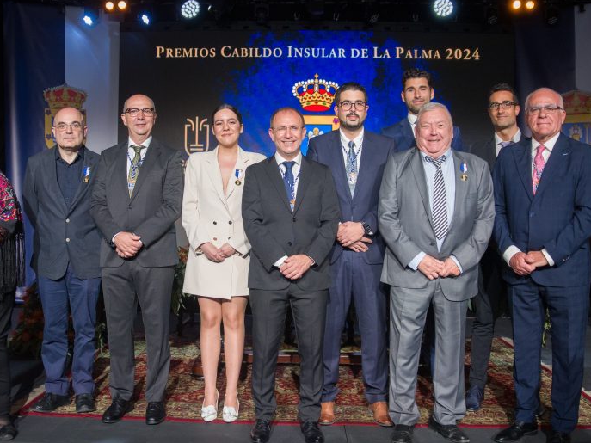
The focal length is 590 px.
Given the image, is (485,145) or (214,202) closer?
(214,202)

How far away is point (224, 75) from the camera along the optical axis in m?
7.35

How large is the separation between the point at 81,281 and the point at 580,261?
2812 millimetres

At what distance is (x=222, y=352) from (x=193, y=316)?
1096 mm

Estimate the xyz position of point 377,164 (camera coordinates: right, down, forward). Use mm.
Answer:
(478, -335, 3495)

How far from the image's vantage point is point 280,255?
3101 mm

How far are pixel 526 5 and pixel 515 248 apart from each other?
16.4 ft

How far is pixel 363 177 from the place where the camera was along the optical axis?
3.47 meters

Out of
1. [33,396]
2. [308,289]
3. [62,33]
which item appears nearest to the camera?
[308,289]

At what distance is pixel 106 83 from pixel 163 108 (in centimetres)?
81

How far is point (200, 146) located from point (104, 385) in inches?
154

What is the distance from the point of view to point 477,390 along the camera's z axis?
377 centimetres

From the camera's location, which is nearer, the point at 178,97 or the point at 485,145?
the point at 485,145

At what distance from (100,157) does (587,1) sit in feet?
20.9

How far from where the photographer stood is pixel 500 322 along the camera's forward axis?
7.07 m

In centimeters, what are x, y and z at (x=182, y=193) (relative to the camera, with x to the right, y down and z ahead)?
(-68, -17, 349)

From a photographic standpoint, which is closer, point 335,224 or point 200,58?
point 335,224

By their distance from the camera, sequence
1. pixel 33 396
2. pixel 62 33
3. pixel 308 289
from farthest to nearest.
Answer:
pixel 62 33, pixel 33 396, pixel 308 289

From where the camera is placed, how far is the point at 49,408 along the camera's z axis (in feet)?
11.3

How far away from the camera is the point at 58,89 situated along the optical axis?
7.21 meters

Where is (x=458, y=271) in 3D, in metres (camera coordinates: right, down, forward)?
(0.85, 0.26, 3.14)

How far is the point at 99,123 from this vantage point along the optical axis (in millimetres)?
7308

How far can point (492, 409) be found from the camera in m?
3.79
